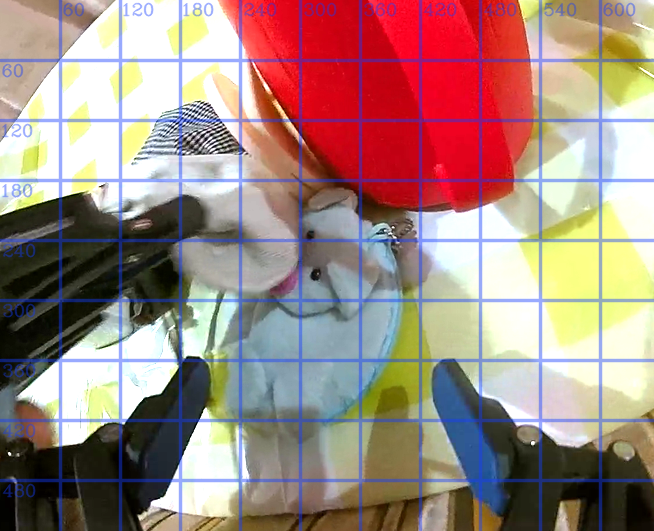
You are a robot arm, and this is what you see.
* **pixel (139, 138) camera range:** 383 millimetres
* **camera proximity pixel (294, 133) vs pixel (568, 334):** Pixel (568, 334)
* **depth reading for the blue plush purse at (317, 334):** 163 millimetres
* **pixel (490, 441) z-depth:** 71 millimetres
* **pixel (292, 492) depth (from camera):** 152 millimetres
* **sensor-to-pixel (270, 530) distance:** 140 millimetres
